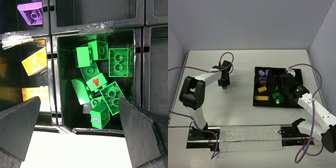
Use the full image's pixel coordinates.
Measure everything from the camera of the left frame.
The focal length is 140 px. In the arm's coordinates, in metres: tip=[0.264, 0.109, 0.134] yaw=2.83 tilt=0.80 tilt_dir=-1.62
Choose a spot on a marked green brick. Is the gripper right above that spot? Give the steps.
Marked green brick: at (97, 82)
Spot straight below the gripper: (94, 88)
Error right in the image ~ 0.004 m
Error up in the image ~ 0.011 m
Image right, in the arm's axes = (cos(yaw), sin(yaw)) = (cos(2.83), sin(2.83)) = (-0.952, 0.307)
Image up, in the arm's axes = (-sin(yaw), cos(yaw)) = (-0.307, -0.952)
Move = error right * image right + error up * image up = 0.004 * (-0.952, 0.307) + 0.011 * (-0.307, -0.952) = (-0.007, -0.009) m
Goal = tip + move = (0.264, 0.109) + (-0.007, -0.009) = (0.257, 0.100) m
Distance to move = sqrt((-0.007)**2 + (-0.009)**2) = 0.011 m
Lined up (within 0.02 m)? 0.011 < 0.02, so yes
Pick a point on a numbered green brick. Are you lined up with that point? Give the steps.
Numbered green brick: at (99, 118)
Spot straight below the gripper: (94, 88)
Error right in the image ~ 0.010 m
Error up in the image ~ -0.047 m
Image right, in the arm's axes = (cos(yaw), sin(yaw)) = (cos(2.83), sin(2.83)) = (-0.952, 0.307)
Image up, in the arm's axes = (-sin(yaw), cos(yaw)) = (-0.307, -0.952)
Move = error right * image right + error up * image up = 0.010 * (-0.952, 0.307) + (-0.047) * (-0.307, -0.952) = (0.005, 0.048) m
Goal = tip + move = (0.264, 0.109) + (0.005, 0.048) = (0.269, 0.157) m
Distance to move = sqrt(0.005**2 + 0.048**2) = 0.048 m
Lined up (within 0.02 m)? 0.048 >= 0.02, so no
